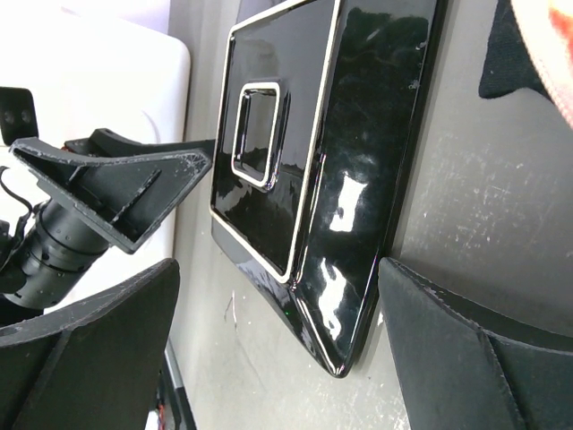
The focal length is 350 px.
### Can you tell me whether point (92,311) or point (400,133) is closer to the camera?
point (92,311)

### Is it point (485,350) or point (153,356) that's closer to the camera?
point (485,350)

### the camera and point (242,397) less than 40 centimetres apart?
yes

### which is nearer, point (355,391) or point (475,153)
point (475,153)

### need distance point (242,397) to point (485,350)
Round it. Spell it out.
twenty-eight centimetres

